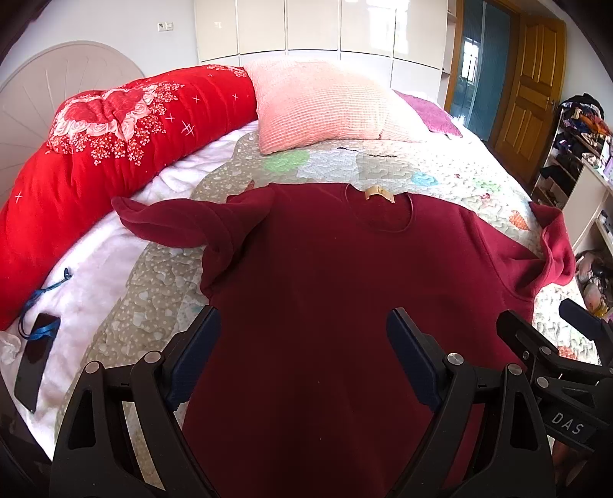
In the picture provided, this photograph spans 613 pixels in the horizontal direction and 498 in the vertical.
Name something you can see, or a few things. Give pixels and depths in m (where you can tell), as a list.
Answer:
- rolled red floral quilt [115,141]: 0.258 m
- pink pillow [326,103]: 0.371 m
- blue strap [45,330]

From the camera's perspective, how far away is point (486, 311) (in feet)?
0.576

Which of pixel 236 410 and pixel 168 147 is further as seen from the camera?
pixel 168 147

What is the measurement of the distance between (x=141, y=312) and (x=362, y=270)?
227 mm

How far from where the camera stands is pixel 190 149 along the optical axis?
0.412 meters

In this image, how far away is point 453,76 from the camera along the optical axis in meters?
1.518

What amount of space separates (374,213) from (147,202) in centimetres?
35.0

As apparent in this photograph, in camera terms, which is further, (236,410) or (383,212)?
(383,212)

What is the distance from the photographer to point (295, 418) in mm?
136

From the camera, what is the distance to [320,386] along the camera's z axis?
152mm

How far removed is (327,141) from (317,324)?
14.55 inches

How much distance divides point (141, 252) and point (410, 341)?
1.010 ft

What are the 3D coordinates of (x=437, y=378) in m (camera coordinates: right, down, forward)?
(0.045, 0.042, 0.061)

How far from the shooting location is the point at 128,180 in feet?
0.987

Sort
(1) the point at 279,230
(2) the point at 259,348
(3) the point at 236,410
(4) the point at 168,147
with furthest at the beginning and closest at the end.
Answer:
(4) the point at 168,147, (1) the point at 279,230, (2) the point at 259,348, (3) the point at 236,410

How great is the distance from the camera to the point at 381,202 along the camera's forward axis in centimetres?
29.9

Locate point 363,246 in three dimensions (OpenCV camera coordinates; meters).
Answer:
(0.064, -0.004, 0.247)

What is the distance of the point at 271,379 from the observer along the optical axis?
15.6 centimetres
